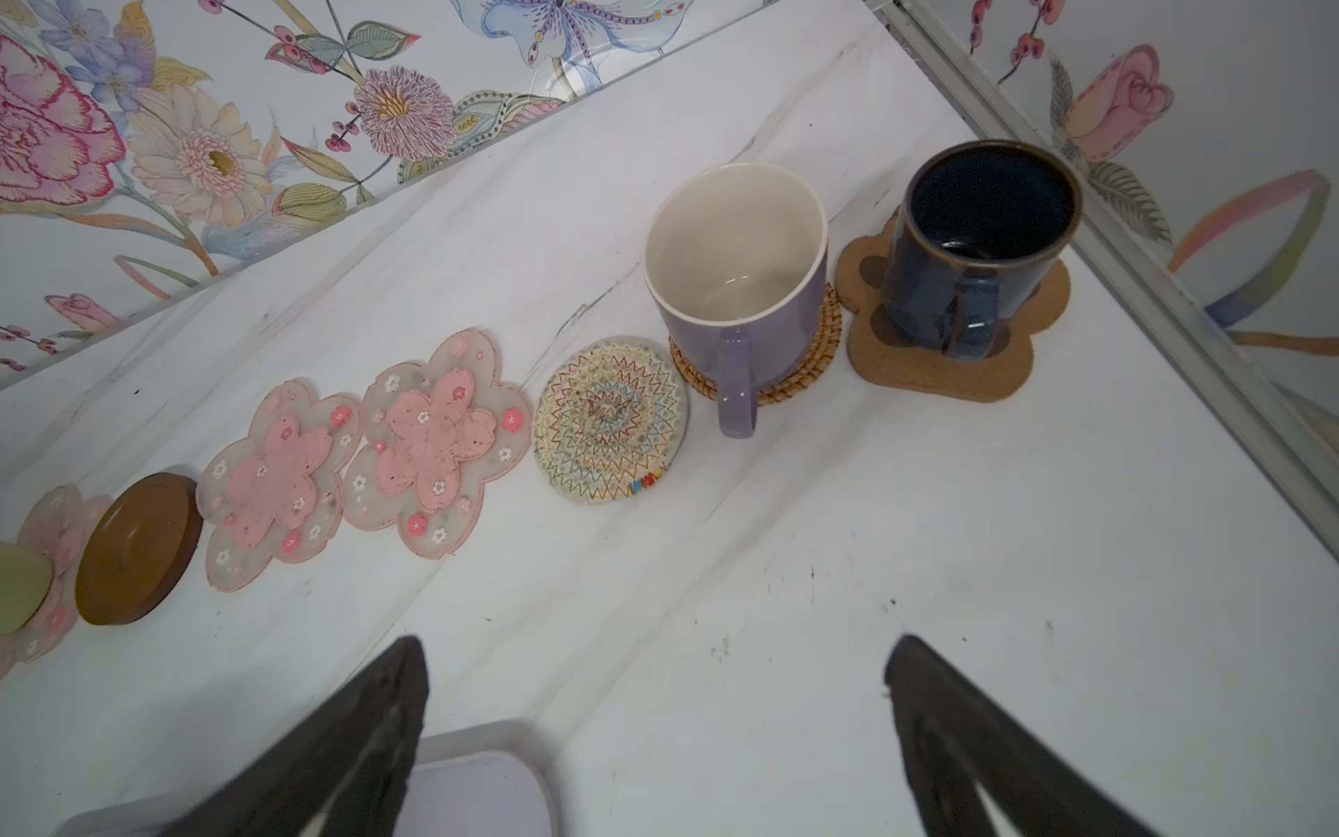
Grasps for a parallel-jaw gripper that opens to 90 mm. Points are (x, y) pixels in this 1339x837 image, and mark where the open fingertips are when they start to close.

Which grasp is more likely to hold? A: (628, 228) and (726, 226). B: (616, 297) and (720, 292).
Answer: B

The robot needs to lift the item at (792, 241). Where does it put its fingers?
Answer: [[688, 372], [848, 271]]

